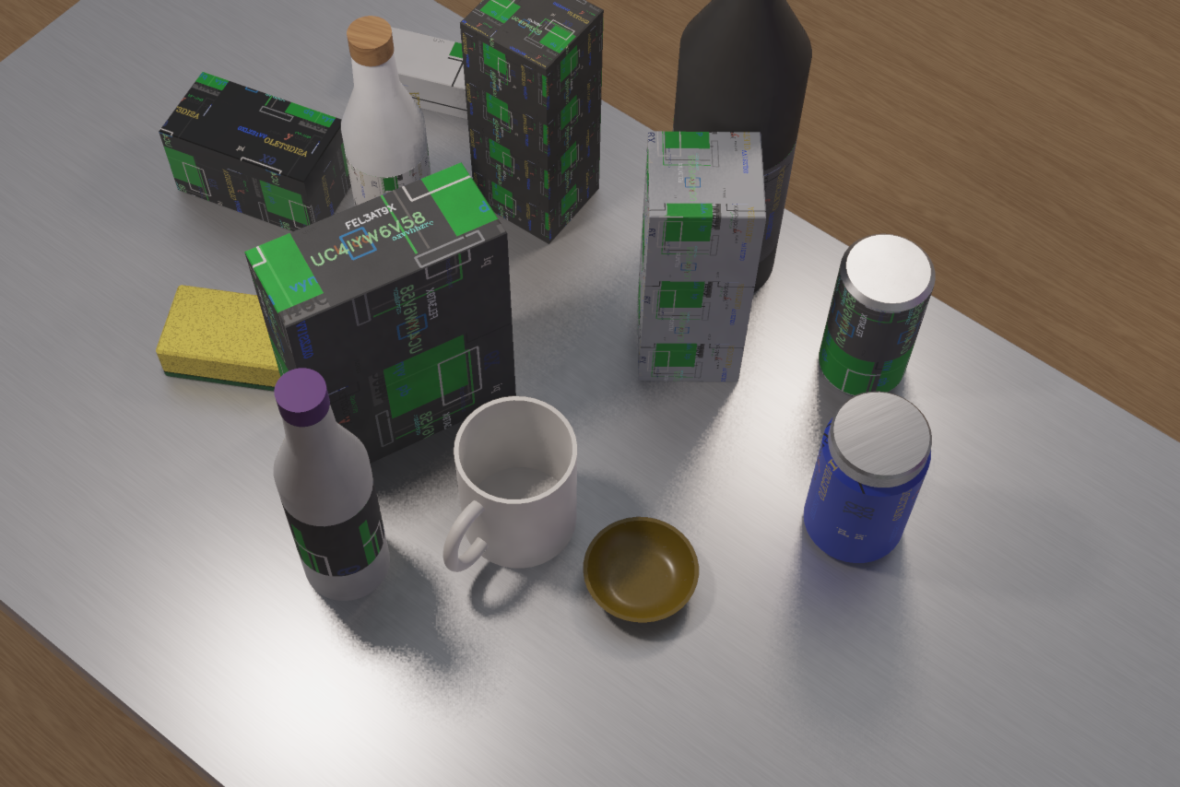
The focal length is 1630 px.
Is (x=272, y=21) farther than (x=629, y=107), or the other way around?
(x=629, y=107)

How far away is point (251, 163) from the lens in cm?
122.8

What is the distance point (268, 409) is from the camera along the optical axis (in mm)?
1201

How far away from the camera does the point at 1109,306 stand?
7.774 ft

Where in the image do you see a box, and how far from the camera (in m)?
(395, 309), 1.040 m

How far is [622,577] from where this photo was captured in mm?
1129

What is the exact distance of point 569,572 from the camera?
113.5cm

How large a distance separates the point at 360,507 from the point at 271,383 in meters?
0.209

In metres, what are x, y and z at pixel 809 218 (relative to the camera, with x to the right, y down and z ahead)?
(0.331, -0.263, 2.447)

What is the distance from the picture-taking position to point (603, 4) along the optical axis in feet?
8.763

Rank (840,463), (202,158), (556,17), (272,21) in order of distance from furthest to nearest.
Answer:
(272,21), (202,158), (556,17), (840,463)

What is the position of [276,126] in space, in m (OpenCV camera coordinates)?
(-0.241, -0.205, 1.246)

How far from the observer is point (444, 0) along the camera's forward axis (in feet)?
8.764

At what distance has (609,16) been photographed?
8.718 ft

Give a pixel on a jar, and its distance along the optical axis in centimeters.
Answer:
(867, 476), 103.6 centimeters

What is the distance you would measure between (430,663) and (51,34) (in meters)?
0.671

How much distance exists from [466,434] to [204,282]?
0.296 meters

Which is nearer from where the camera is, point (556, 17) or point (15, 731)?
point (556, 17)

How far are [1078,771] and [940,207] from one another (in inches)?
59.32
